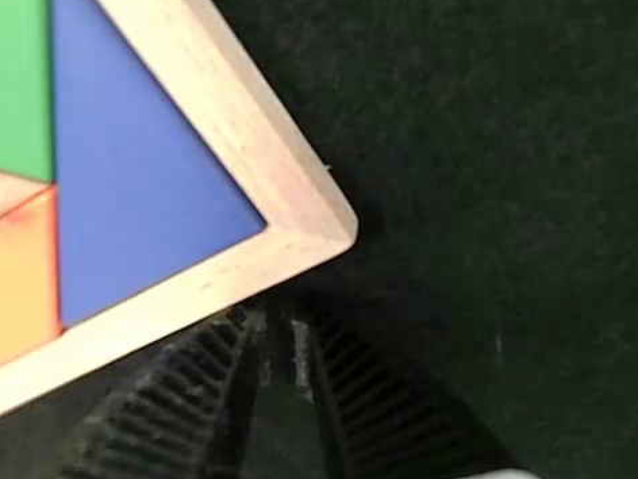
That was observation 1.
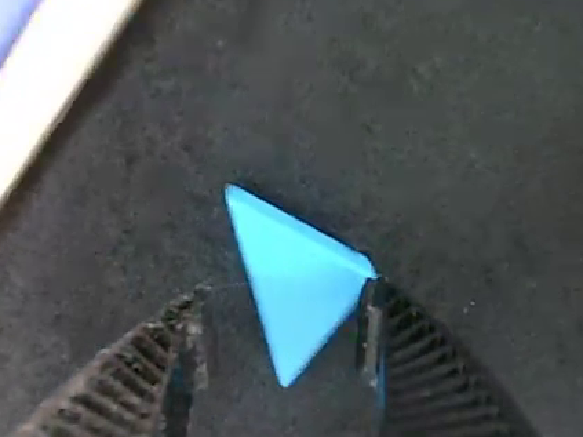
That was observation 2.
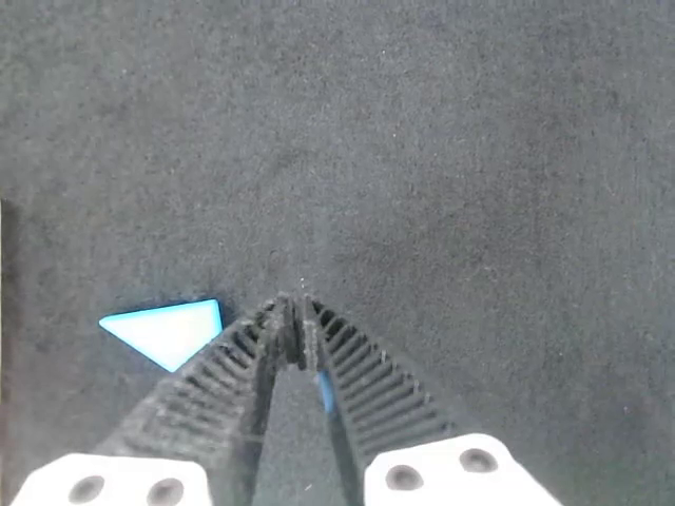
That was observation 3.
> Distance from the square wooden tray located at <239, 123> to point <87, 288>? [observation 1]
around 1.9in
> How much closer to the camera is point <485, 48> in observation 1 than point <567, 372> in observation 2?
2.6in
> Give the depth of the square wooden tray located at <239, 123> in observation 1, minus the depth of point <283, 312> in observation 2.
-1.6in
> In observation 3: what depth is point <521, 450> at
around 6.7in
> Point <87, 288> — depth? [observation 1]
around 4.7in
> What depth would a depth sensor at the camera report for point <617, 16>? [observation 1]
around 3.6in
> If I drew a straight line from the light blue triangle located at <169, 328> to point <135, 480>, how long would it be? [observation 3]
around 3.2in
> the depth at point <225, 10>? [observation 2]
around 4.7in
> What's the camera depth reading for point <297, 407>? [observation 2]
around 6.1in
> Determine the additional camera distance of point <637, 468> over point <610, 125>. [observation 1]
around 1.7in
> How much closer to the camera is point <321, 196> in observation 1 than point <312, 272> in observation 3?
2.4in
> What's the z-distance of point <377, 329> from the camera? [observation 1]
around 5.0in
